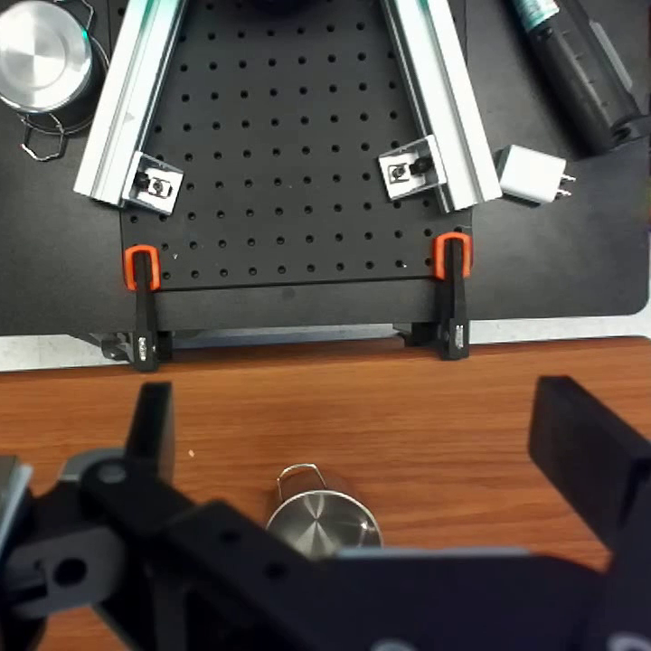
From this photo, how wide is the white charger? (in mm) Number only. 55
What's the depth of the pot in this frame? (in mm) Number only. 570
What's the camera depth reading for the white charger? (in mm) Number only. 563
